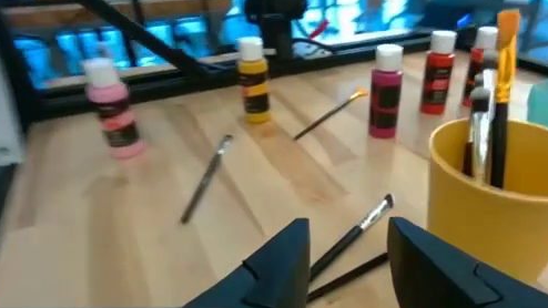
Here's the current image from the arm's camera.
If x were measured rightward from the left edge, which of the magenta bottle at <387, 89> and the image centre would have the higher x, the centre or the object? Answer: the object
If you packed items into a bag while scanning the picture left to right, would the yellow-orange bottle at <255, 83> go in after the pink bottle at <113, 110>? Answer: yes
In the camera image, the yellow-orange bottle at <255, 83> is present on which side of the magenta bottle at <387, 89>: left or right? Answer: left
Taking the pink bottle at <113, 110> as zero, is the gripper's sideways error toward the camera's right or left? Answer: right
